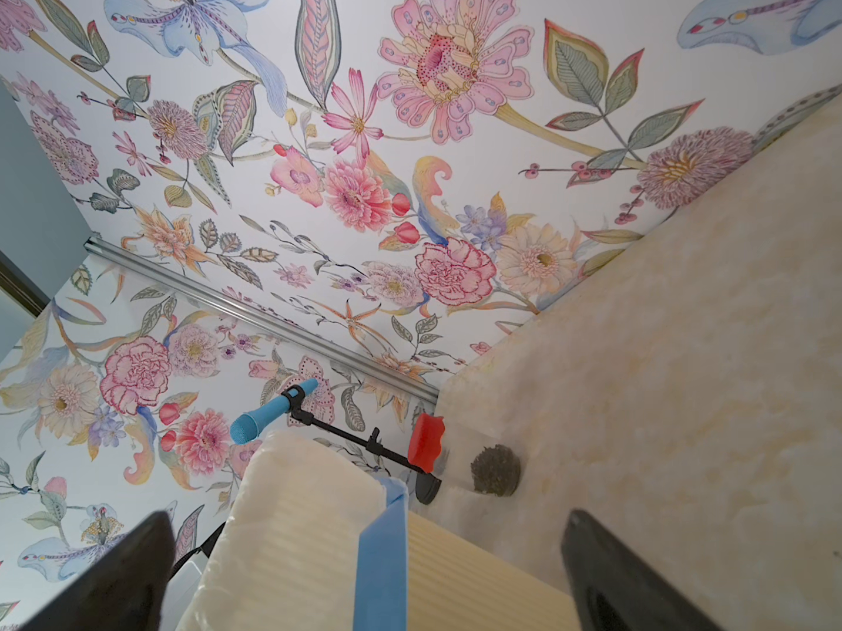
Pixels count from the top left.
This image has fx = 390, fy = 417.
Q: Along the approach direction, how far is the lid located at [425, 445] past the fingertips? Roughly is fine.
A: 33 cm.
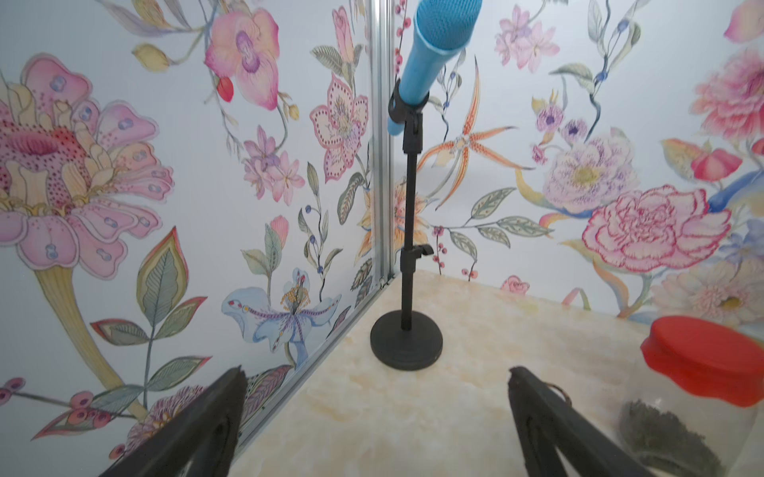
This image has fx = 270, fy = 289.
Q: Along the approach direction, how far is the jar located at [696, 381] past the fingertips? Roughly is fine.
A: 8 cm.
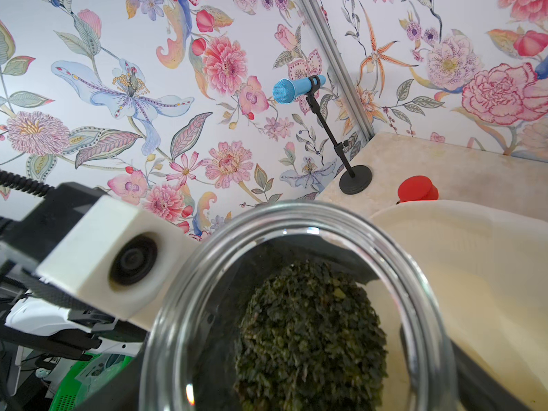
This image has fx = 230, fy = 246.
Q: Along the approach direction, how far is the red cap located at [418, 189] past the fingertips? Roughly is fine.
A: 36 cm.
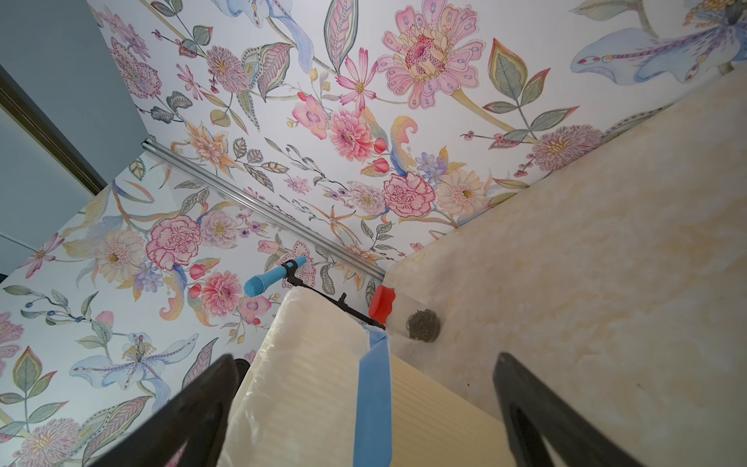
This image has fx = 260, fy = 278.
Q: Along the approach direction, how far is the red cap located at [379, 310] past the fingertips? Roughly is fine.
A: 33 cm.
